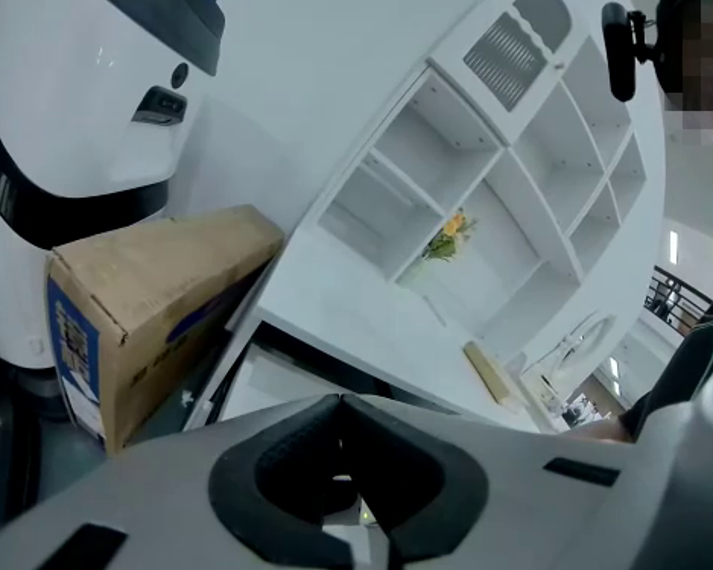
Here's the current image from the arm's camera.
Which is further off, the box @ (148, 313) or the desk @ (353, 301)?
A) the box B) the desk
B

